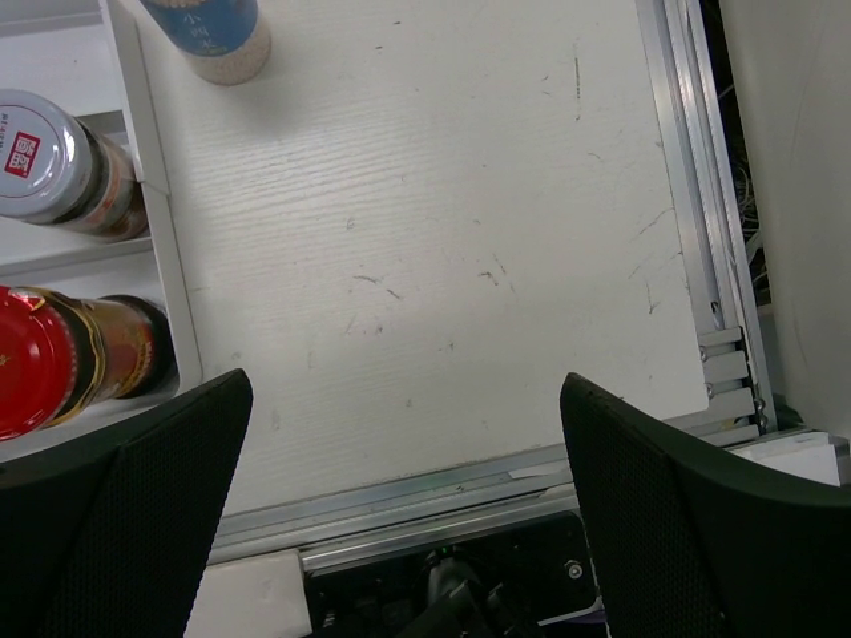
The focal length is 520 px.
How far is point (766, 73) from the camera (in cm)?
39.1
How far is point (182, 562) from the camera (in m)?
0.111
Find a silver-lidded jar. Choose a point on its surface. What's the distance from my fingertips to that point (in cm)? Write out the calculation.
Where the fingertips would meet: pixel (403, 385), depth ≈ 14.9 cm
Silver-lidded jar: pixel (67, 178), depth ≈ 24.9 cm
Forward = object depth − fingertip depth = 24.9 − 14.9 = 10.0 cm
Right of the fingertips ≈ -16.7 cm
Down from the fingertips ≈ -8.8 cm
Distance = √(forward² + right² + down²) = √(10.0² + (-16.7)² + (-8.8)²) = 21.4 cm
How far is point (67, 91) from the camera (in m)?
0.335
